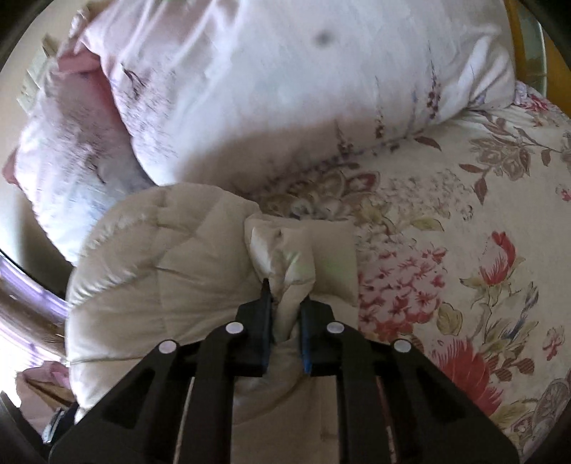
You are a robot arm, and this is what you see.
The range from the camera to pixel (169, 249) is 10.9 centimeters.
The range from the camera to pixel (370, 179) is 18.4 centimeters.
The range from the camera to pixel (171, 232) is 11.4 centimeters.
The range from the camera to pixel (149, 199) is 12.7 centimeters.
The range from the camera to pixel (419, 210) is 14.7 centimeters.
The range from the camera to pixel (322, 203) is 19.4 centimeters.
